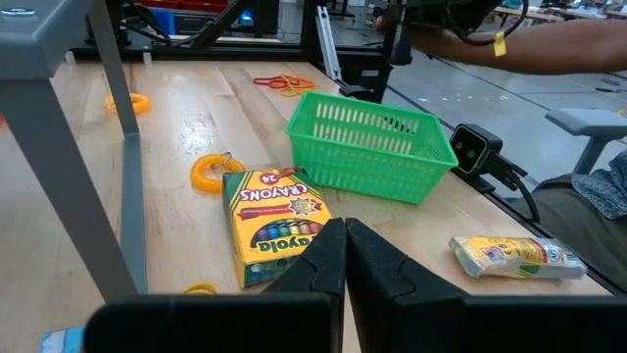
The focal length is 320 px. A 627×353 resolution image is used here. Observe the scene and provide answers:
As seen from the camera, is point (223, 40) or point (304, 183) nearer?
point (304, 183)

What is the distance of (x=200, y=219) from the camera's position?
0.836ft

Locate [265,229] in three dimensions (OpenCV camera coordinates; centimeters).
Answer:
(-3.5, 3.5, 21.9)

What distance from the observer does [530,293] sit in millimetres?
239

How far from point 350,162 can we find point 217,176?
0.411ft

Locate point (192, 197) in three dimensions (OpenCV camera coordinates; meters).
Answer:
(-0.107, 0.016, 0.274)

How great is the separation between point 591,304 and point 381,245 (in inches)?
1.94

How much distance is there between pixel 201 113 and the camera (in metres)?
0.41

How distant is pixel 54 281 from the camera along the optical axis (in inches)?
7.63

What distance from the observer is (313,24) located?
2.068ft

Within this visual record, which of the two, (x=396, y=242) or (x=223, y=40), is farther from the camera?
(x=223, y=40)

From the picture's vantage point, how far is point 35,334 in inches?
6.64

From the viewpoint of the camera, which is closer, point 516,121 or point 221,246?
point 221,246

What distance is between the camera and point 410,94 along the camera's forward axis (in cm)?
321.2

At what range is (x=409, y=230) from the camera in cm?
27.9

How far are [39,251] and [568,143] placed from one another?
326.5cm

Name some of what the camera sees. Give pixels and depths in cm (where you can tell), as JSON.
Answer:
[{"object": "green basket", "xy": [372, 147]}, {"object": "crinkly printed packet", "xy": [514, 258], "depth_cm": 24.0}]

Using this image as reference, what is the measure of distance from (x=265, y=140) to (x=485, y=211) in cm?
24.9
